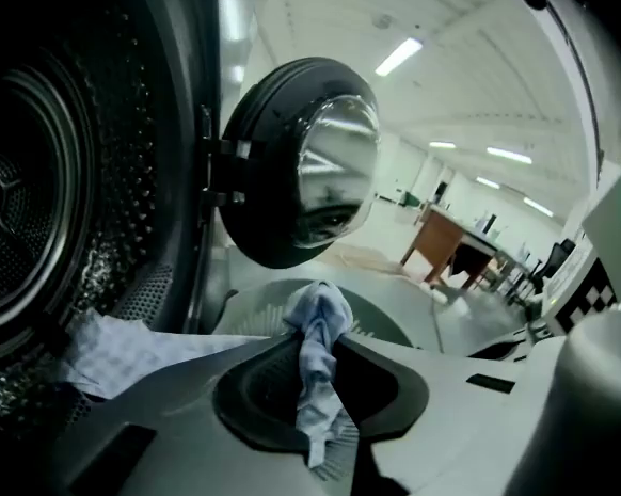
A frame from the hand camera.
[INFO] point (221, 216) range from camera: 23 cm
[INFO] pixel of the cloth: (315, 324)
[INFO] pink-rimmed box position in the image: Not in frame
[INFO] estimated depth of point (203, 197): 19 cm
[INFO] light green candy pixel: No light green candy visible
